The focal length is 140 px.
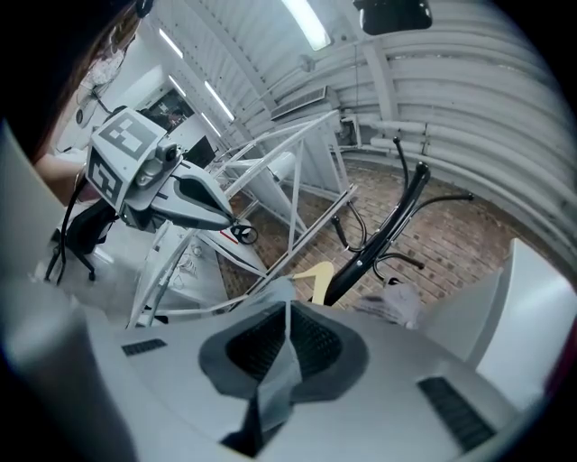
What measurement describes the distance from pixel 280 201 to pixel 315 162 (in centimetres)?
45.5

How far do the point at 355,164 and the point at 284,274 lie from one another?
135.6cm

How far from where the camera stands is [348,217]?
101.5cm

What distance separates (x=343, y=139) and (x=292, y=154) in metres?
1.00

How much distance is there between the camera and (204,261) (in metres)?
1.10

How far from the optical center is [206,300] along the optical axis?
2.614 feet

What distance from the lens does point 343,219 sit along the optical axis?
3.361 feet

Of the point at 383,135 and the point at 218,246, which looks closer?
the point at 218,246

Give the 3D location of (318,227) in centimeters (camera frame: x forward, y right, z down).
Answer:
(97.2, 21.2, -2.6)

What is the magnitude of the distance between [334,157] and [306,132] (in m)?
0.33

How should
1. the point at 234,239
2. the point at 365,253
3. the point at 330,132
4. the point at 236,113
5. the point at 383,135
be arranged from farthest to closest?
1. the point at 236,113
2. the point at 383,135
3. the point at 234,239
4. the point at 330,132
5. the point at 365,253

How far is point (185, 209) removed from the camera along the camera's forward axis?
11.9 centimetres

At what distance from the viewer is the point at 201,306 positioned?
2.504 ft

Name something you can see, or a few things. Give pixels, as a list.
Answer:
- hanger [317, 275]

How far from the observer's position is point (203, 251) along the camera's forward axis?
1197mm

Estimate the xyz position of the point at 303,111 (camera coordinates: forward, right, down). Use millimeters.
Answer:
(1421, 180, -1547)

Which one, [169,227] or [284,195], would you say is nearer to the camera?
[284,195]

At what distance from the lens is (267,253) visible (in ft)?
3.86
